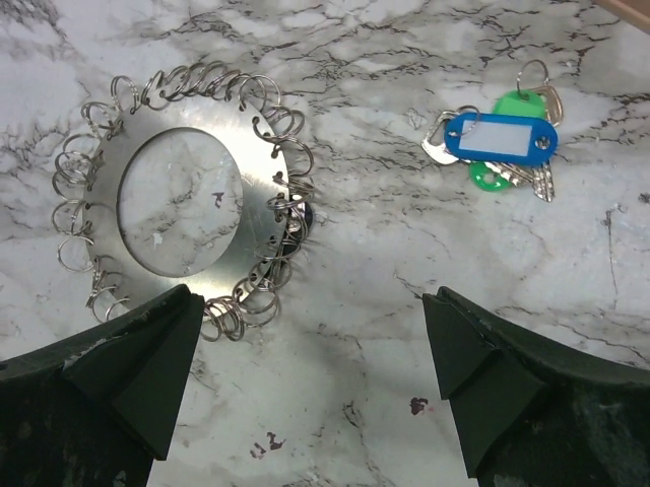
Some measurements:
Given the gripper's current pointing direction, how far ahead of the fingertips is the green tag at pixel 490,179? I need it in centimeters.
6.3 cm.
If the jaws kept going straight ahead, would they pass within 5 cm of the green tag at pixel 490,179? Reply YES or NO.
NO.
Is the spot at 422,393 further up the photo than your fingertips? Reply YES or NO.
NO.
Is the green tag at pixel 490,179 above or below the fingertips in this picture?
Above.
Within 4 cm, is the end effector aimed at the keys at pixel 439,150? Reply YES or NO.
NO.
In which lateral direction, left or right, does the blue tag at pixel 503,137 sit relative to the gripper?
Right.
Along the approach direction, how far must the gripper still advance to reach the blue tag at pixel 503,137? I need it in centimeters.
7.2 cm.
